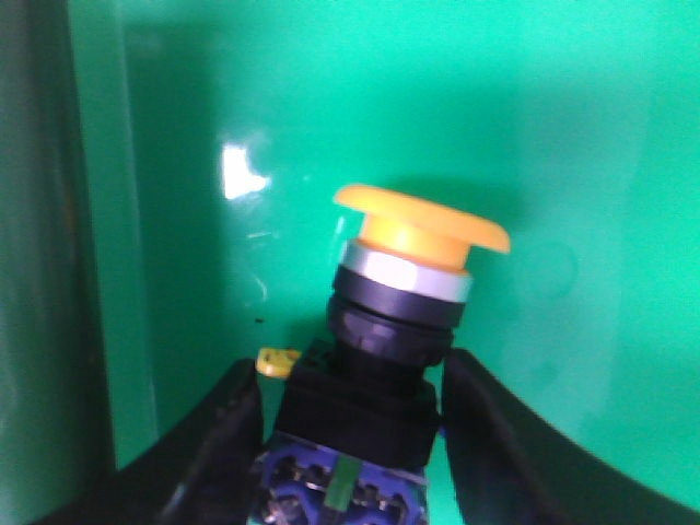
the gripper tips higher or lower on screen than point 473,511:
higher
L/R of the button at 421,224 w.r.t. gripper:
right
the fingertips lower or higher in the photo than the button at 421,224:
lower
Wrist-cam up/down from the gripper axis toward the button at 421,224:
up
